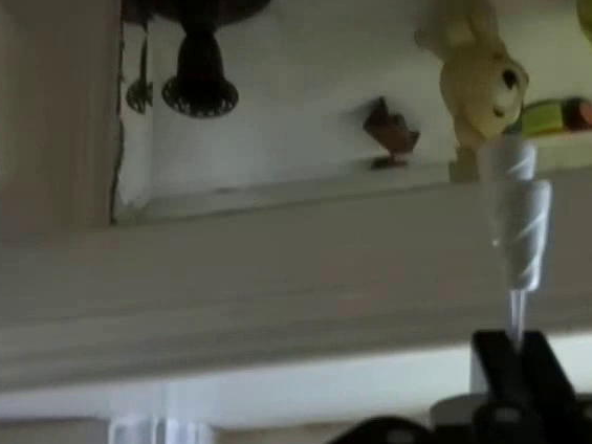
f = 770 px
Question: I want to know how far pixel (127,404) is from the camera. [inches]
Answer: 10.7 inches.

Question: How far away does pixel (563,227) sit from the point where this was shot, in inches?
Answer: 10.0 inches.

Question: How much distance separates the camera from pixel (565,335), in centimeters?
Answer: 22.9 centimeters.

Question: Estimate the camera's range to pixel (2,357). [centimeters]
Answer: 26.7 centimeters.

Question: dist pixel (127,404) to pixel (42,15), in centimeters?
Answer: 18.2 centimeters.

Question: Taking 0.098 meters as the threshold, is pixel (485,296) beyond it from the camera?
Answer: Yes.

